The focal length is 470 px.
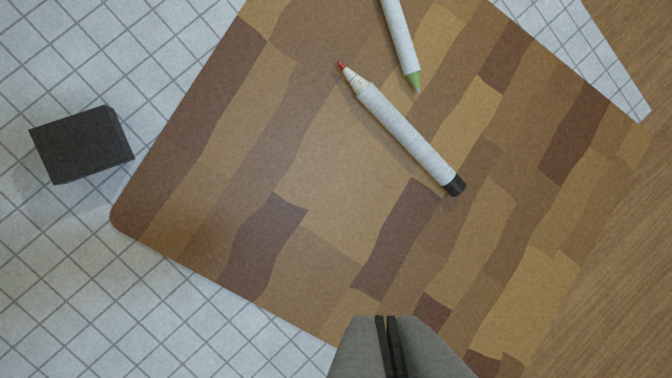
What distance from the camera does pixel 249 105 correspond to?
1.169 feet

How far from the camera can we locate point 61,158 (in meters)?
0.30

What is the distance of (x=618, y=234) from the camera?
3.976ft

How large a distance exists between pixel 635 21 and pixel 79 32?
1309 millimetres

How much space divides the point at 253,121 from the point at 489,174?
20.7cm

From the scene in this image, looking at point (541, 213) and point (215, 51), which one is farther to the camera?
point (541, 213)

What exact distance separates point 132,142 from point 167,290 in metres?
0.11

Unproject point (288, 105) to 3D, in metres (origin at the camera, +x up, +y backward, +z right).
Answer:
(0.065, -0.363, -0.037)

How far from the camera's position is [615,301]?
122.2 centimetres

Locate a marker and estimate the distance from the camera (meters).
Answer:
[404,132], 0.370 meters

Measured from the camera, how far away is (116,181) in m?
0.34

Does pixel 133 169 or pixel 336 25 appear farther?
pixel 336 25

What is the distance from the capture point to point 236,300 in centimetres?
36.5

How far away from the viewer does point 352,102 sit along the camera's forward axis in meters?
0.38

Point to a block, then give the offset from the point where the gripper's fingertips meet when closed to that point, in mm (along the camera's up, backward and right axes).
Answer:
[82,144], offset (67, -182, -179)

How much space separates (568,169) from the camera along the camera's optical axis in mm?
427

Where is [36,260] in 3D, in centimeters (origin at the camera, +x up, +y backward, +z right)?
(-5.1, -33.0, -21.1)

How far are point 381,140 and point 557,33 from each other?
0.628 feet

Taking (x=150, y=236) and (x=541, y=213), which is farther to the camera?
(x=541, y=213)
